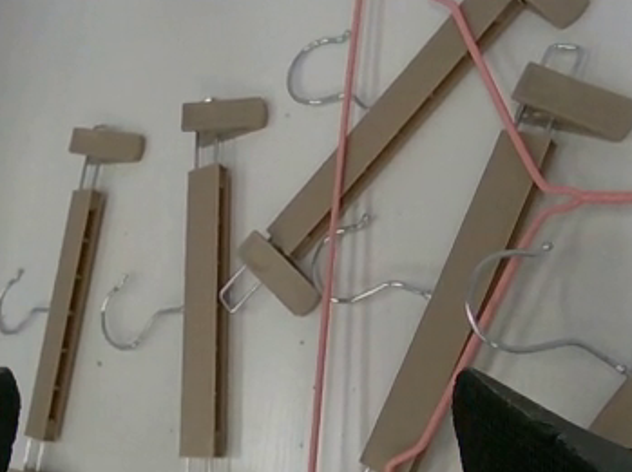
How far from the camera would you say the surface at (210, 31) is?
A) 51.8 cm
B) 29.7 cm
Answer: A
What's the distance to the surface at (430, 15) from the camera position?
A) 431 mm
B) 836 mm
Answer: A
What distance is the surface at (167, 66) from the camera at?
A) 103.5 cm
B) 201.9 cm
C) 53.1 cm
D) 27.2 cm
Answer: C
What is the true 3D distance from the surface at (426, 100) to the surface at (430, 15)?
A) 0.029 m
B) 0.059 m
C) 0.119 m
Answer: B
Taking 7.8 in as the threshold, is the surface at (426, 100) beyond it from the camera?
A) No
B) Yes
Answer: B
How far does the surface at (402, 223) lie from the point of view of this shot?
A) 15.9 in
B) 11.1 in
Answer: A
